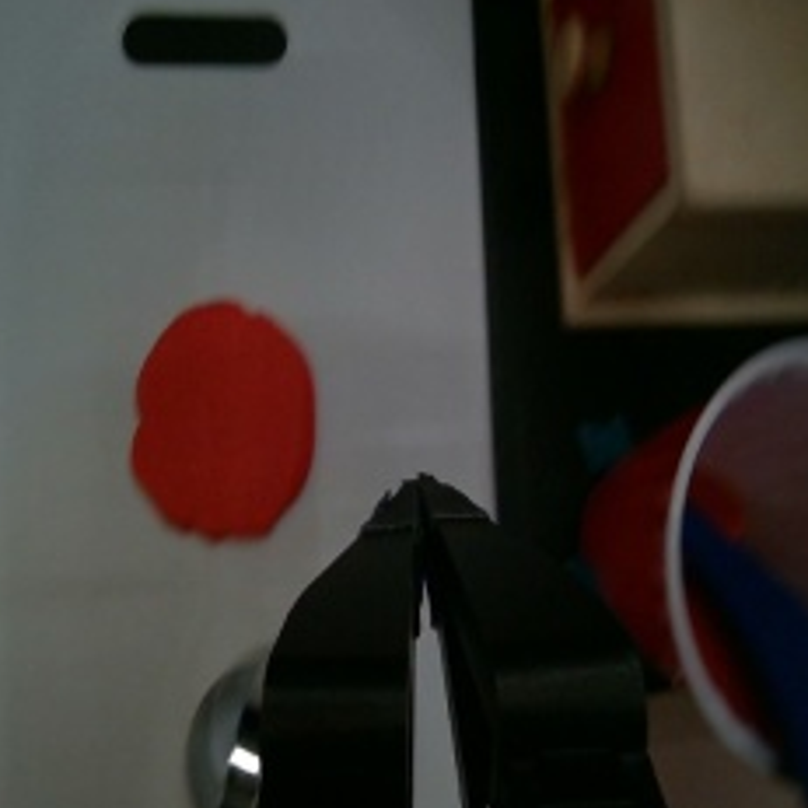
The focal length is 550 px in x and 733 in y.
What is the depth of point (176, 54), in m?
0.268
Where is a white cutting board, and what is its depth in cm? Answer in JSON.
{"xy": [85, 204], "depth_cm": 25.8}
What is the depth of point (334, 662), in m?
0.073
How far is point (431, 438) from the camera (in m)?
0.261
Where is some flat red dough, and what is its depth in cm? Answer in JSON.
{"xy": [225, 421], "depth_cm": 24.7}
